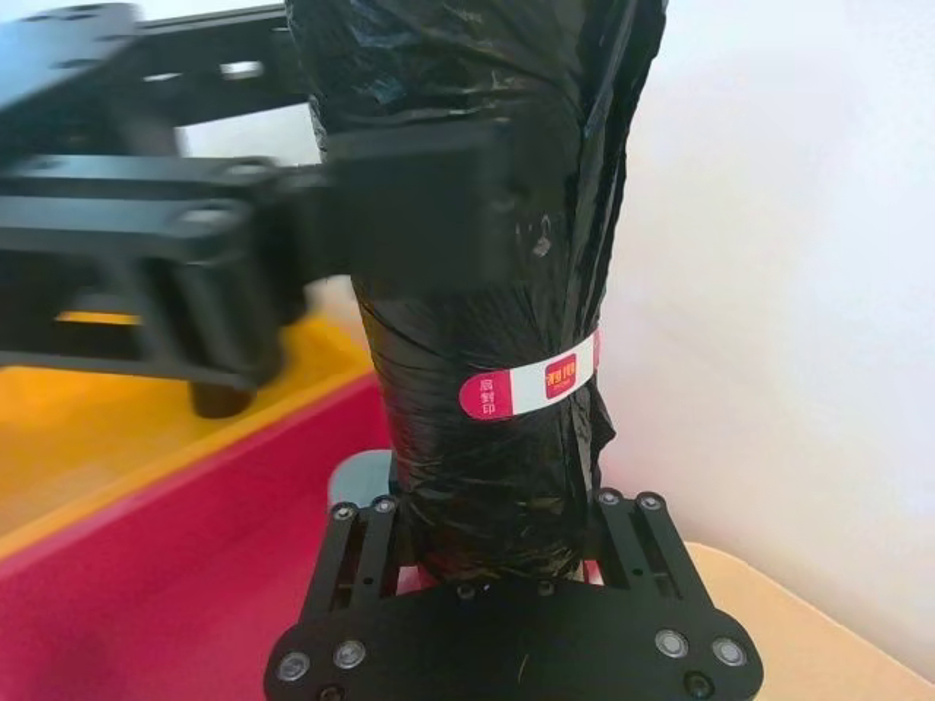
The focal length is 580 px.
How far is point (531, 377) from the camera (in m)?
0.10
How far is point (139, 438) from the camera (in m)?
0.38
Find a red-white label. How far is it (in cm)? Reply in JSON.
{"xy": [533, 383], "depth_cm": 10.6}
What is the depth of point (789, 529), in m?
0.27
